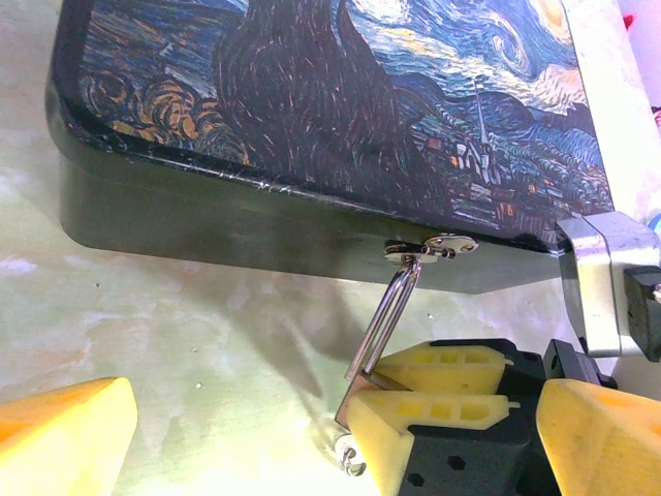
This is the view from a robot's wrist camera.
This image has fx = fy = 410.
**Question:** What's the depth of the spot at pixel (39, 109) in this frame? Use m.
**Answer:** around 0.154 m

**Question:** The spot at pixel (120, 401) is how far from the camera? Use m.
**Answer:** around 0.088 m

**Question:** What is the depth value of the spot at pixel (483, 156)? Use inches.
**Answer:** around 6.2 in

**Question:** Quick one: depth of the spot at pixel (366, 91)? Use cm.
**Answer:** around 13.0 cm

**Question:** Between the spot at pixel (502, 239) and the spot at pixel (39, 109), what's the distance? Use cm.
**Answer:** around 18.2 cm

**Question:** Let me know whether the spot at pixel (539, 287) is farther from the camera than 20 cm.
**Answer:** yes

